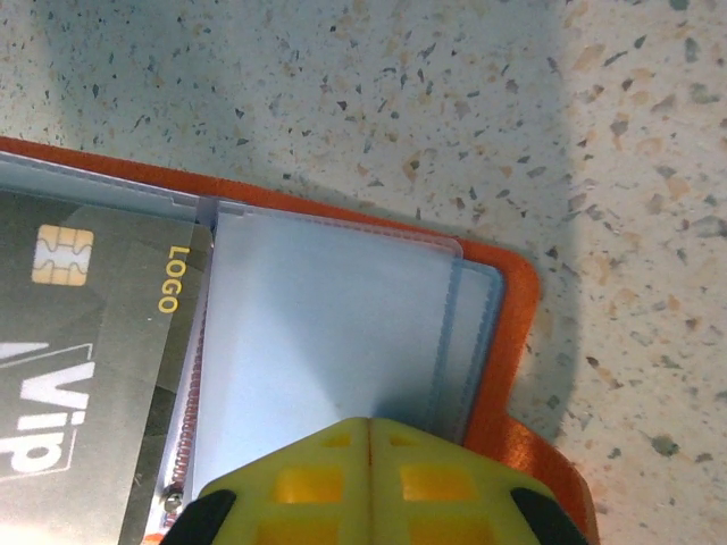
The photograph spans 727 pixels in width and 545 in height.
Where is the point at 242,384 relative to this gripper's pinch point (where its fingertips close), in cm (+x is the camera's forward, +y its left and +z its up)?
(1.0, 3.0, 1.0)

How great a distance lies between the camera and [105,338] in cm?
8.9

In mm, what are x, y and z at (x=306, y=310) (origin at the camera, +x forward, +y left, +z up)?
(96, 13, -7)

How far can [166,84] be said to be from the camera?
0.418ft

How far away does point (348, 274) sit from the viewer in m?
0.09

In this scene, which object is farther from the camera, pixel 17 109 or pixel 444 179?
pixel 17 109

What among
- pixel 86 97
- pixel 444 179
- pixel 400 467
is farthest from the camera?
pixel 86 97

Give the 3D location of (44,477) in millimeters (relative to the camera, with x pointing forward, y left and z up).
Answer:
(87, 64, -40)

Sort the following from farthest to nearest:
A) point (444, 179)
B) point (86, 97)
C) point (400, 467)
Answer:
point (86, 97) > point (444, 179) > point (400, 467)

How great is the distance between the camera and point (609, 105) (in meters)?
0.08

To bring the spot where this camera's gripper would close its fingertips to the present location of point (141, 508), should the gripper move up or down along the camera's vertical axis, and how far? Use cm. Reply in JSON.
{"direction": "down", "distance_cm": 1.8}

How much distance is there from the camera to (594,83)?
0.255ft

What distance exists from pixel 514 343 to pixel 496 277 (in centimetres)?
1.3

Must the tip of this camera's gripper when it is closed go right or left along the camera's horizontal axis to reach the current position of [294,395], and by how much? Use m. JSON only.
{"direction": "left", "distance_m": 0.017}

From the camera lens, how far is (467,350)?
0.282ft

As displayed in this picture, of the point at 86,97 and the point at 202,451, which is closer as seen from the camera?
the point at 202,451

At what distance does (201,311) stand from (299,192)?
0.04 meters

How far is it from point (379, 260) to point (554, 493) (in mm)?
54

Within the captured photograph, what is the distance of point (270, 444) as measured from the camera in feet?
0.34

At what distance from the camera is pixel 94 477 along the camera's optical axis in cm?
9.2

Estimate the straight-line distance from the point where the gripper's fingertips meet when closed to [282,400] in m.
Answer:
0.02

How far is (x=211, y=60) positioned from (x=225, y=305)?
0.07 metres

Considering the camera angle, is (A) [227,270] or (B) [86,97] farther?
(B) [86,97]

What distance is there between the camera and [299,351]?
0.10m

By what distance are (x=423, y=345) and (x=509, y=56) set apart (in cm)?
5.8

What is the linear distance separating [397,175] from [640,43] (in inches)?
1.90

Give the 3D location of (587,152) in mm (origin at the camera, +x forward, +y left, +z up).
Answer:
(78, -40, 22)
